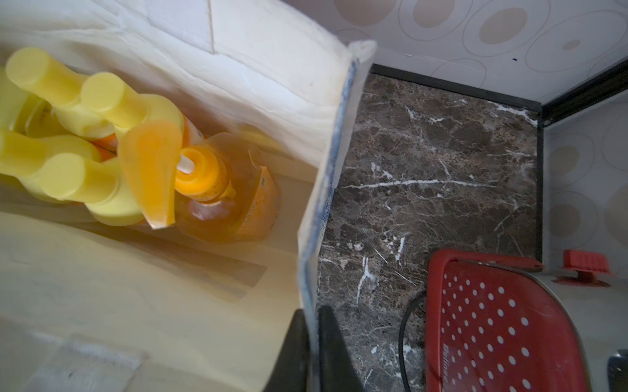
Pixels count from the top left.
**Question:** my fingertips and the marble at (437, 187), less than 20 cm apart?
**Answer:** no

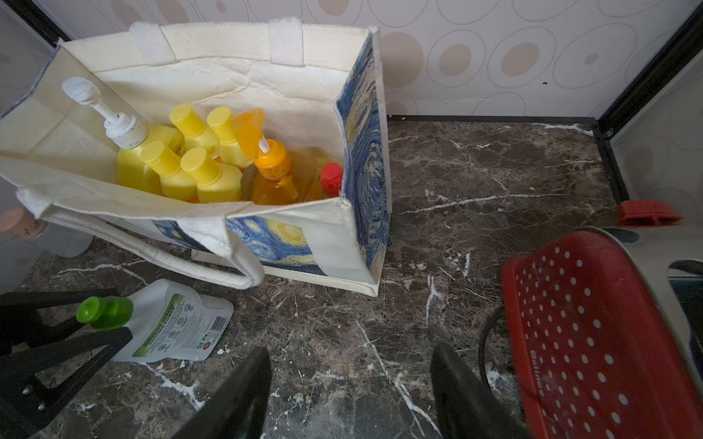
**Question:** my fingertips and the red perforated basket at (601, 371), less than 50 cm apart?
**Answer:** yes

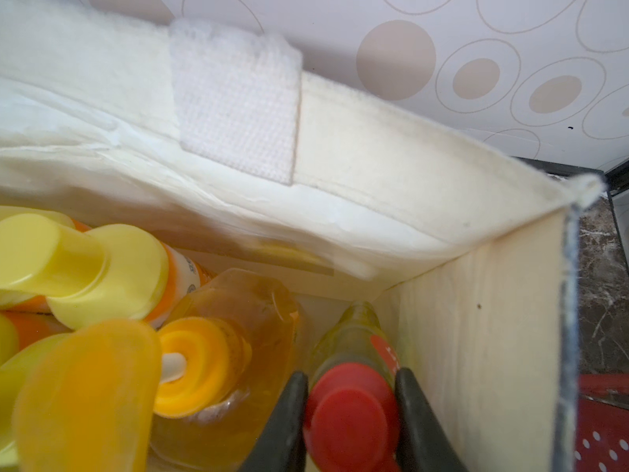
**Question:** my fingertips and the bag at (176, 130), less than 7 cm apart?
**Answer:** no

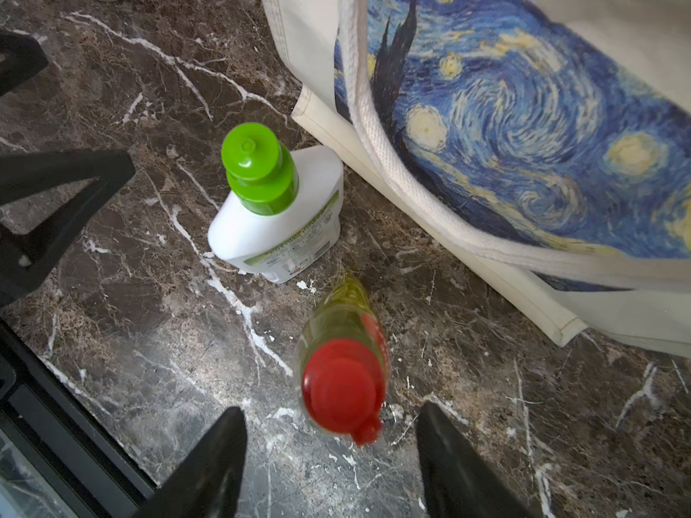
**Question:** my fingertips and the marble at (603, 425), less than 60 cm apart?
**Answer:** yes

